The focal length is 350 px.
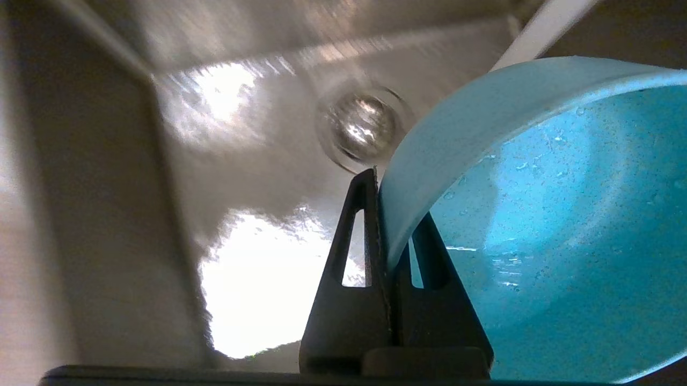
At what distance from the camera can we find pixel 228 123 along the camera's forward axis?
423 mm

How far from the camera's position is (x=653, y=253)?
130 millimetres

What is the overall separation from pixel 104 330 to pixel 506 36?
53.9 cm

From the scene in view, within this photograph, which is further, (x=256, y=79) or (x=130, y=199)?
(x=256, y=79)

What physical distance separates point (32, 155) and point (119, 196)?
0.267 ft

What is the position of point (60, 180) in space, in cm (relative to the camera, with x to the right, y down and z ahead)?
(-17.8, -1.0, 21.8)

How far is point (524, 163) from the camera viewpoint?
0.449ft

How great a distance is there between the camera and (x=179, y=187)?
0.408 meters

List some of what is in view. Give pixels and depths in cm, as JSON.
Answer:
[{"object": "drain", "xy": [362, 125], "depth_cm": 44.5}]

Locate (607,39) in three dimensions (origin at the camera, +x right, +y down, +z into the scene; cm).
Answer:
(27.6, -16.4, 36.4)

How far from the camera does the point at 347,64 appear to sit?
450 mm

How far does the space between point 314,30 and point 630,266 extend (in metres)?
0.364

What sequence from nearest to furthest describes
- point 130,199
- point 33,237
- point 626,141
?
point 626,141 < point 33,237 < point 130,199

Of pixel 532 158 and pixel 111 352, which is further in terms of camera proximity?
pixel 111 352

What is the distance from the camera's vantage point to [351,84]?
0.448 metres

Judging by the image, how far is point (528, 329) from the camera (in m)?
0.145

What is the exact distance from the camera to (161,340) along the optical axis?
0.295 metres

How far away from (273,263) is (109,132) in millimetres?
217
